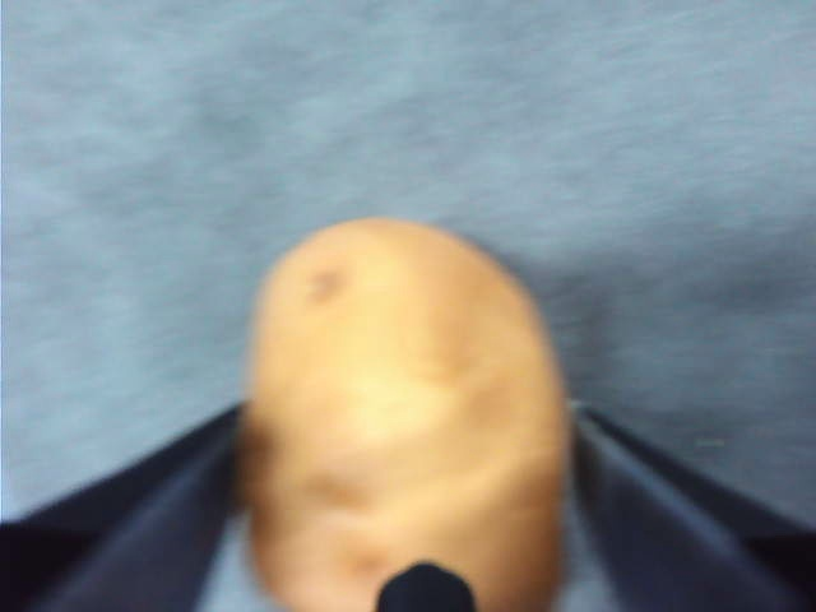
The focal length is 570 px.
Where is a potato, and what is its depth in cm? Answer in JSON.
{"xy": [403, 430], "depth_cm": 9.0}
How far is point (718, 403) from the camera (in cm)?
13.1
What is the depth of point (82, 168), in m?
0.160
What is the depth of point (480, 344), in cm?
9.9
